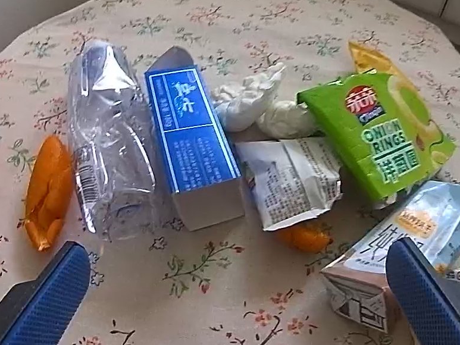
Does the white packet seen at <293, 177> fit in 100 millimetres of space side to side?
yes
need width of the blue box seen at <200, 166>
41 millimetres
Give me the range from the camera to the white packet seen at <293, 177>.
The depth is 237 millimetres.
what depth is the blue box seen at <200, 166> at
I'd say 207 millimetres.
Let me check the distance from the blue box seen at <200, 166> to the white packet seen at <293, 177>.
Somewhere around 65 millimetres.
